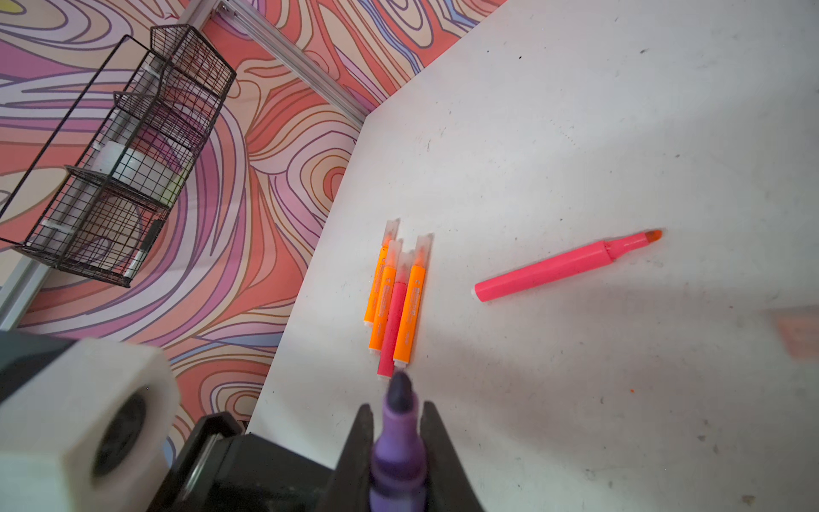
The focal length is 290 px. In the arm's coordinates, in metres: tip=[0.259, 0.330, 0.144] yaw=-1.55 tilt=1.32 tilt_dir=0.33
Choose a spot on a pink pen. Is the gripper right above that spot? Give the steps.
Pink pen: at (593, 257)
Where the gripper would land: (566, 457)
Error right in the image ≈ 0.060 m
Error up in the image ≈ 0.092 m
Image right, in the arm's axes = (cos(yaw), sin(yaw)) = (cos(-1.55), sin(-1.55)) = (0.021, -1.000)
Image up, in the arm's axes = (-sin(yaw), cos(yaw)) = (1.000, 0.021)
Move = error right · image right + error up · image up = 0.060 · (0.021, -1.000) + 0.092 · (1.000, 0.021) = (0.093, -0.058) m
New position = tip + move = (0.259, 0.330) + (0.093, -0.058) = (0.352, 0.272) m
Length of the move = √(0.093² + (-0.058)²) = 0.110 m
Lined up (within 0.02 m)? 0.110 ≥ 0.02, so no
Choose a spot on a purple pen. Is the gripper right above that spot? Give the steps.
Purple pen: at (399, 454)
Where the gripper would land: (566, 457)
Error right in the image ≈ 0.024 m, ignoring height (the point only appears left of the landing spot because of the viewpoint)
Error up in the image ≈ -0.012 m
Image right, in the arm's axes = (cos(yaw), sin(yaw)) = (cos(-1.55), sin(-1.55)) = (0.021, -1.000)
Image up, in the arm's axes = (-sin(yaw), cos(yaw)) = (1.000, 0.021)
Move = error right · image right + error up · image up = 0.024 · (0.021, -1.000) + (-0.012) · (1.000, 0.021) = (-0.011, -0.024) m
New position = tip + move = (0.259, 0.330) + (-0.011, -0.024) = (0.248, 0.306) m
Length of the move = √((-0.011)² + (-0.024)²) = 0.026 m
Lined up (within 0.02 m)? 0.026 ≥ 0.02, so no
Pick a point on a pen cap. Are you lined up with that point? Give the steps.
Pen cap: at (425, 240)
Where the gripper would land: (566, 457)
Error right in the image ≈ -0.077 m
Error up in the image ≈ 0.205 m
Image right, in the arm's axes = (cos(yaw), sin(yaw)) = (cos(-1.55), sin(-1.55)) = (0.021, -1.000)
Image up, in the arm's axes = (-sin(yaw), cos(yaw)) = (1.000, 0.021)
Move = error right · image right + error up · image up = -0.077 · (0.021, -1.000) + 0.205 · (1.000, 0.021) = (0.203, 0.081) m
New position = tip + move = (0.259, 0.330) + (0.203, 0.081) = (0.462, 0.411) m
Length of the move = √(0.203² + 0.081²) = 0.219 m
Lined up (within 0.02 m)? 0.219 ≥ 0.02, so no
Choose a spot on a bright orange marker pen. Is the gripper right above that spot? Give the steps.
Bright orange marker pen: at (390, 231)
Where the gripper would land: (566, 457)
Error right in the image ≈ -0.131 m
Error up in the image ≈ 0.255 m
Image right, in the arm's axes = (cos(yaw), sin(yaw)) = (cos(-1.55), sin(-1.55)) = (0.021, -1.000)
Image up, in the arm's axes = (-sin(yaw), cos(yaw)) = (1.000, 0.021)
Move = error right · image right + error up · image up = -0.131 · (0.021, -1.000) + 0.255 · (1.000, 0.021) = (0.252, 0.136) m
New position = tip + move = (0.259, 0.330) + (0.252, 0.136) = (0.511, 0.466) m
Length of the move = √(0.252² + 0.136²) = 0.286 m
Lined up (within 0.02 m)? 0.286 ≥ 0.02, so no
